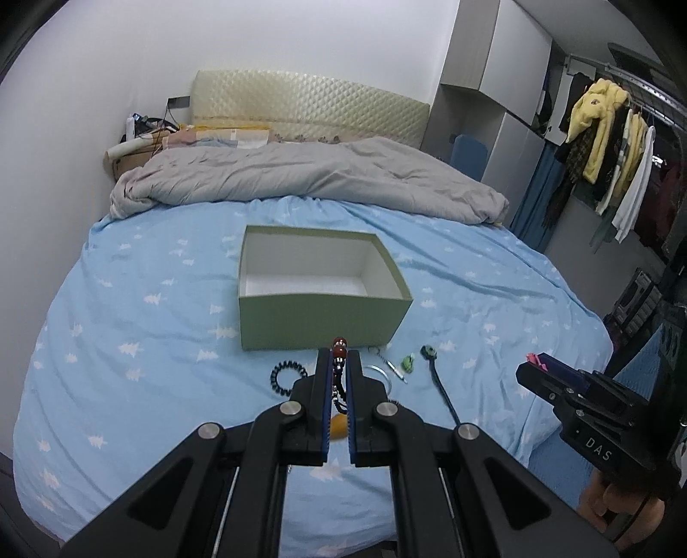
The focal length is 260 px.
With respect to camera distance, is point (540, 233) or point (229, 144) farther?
point (540, 233)

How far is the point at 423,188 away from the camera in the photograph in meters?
1.04

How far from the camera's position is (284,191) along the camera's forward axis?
0.78 m

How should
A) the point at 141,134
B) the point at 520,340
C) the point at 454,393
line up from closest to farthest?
the point at 454,393 → the point at 520,340 → the point at 141,134

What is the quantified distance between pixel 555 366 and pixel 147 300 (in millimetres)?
577

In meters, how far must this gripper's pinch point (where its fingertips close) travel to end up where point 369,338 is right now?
0.29

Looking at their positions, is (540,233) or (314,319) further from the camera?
(540,233)

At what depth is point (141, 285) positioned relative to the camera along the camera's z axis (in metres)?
0.41

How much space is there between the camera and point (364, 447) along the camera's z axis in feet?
0.20

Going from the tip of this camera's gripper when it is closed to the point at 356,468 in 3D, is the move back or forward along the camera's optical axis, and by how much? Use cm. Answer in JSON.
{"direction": "forward", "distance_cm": 13.2}

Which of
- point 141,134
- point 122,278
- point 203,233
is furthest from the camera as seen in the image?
point 141,134

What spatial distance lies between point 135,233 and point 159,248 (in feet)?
0.42

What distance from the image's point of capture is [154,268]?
0.45 metres

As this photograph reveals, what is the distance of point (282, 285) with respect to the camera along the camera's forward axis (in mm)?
493

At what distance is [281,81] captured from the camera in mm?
1339

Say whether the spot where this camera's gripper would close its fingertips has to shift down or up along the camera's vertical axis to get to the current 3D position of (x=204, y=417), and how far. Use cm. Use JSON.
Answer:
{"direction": "down", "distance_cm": 12.8}

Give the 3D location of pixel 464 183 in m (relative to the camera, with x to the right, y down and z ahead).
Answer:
(0.615, -0.512, 1.110)

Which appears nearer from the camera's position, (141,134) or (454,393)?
(454,393)

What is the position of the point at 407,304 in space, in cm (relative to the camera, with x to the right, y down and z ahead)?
(10.0, 2.3, 37.3)

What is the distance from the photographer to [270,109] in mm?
1444

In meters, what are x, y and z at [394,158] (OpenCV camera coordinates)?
(0.293, -0.676, 1.231)

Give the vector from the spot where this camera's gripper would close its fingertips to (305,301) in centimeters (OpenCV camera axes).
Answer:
(-4.2, -1.9, 20.3)

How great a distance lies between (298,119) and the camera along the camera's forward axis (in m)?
1.55

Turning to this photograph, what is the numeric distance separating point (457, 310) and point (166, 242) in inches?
27.30

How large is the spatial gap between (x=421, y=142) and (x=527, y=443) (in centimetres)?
221.4

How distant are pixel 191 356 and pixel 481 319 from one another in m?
0.58

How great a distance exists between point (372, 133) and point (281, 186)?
1.36 metres
